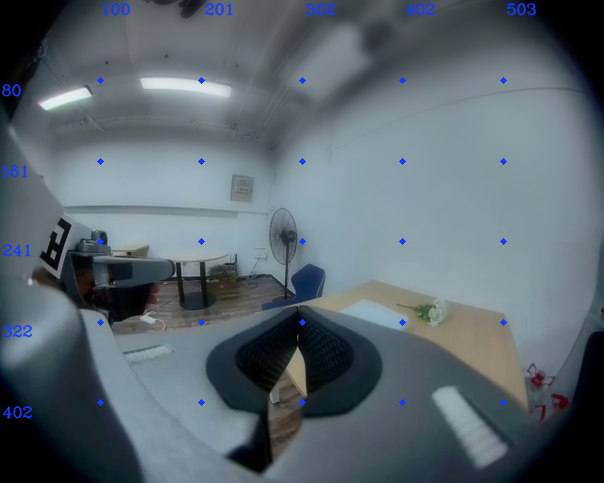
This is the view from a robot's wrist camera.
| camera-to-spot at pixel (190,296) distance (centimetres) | 184 |
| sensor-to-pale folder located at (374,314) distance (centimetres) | 51 |
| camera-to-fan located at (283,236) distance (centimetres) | 197 |
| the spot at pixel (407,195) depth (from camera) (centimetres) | 89 |
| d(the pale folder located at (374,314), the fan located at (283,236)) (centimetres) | 159 |
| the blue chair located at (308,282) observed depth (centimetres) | 124 |
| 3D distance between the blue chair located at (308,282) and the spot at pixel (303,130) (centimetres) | 241 |
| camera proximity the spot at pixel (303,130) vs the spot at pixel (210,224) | spot at pixel (303,130) |
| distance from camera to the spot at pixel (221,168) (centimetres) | 255 |
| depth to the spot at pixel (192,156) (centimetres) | 221 |
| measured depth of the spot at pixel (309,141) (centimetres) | 198 |
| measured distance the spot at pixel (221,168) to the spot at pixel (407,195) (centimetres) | 311 |
